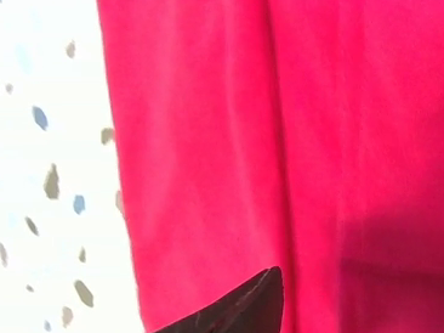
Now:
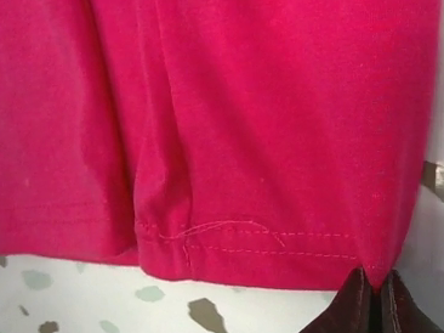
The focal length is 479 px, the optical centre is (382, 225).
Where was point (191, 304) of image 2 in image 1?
out of view
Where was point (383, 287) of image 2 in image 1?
on the gripper
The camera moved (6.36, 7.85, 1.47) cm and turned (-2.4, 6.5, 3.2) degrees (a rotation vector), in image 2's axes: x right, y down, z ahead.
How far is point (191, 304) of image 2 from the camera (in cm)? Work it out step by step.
Match in image 1: out of view, so can't triangulate
Depth by eye ≈ 19.1 cm
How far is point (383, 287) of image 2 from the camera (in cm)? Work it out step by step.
Match in image 1: it moves with the camera, so can't triangulate
Depth by eye ≈ 13.2 cm
